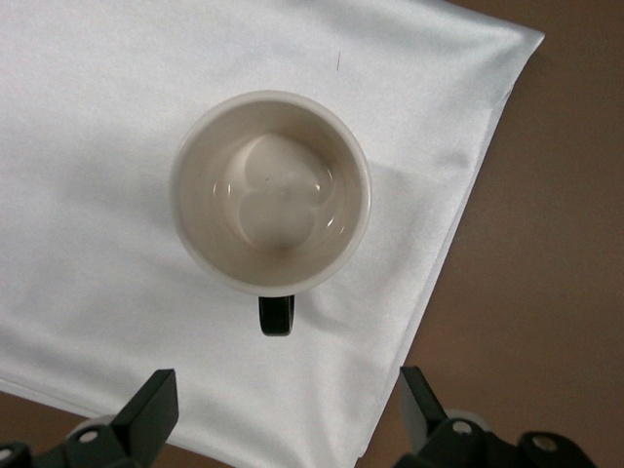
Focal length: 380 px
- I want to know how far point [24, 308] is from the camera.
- 10.2 in
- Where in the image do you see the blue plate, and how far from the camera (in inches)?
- I don't see a blue plate.
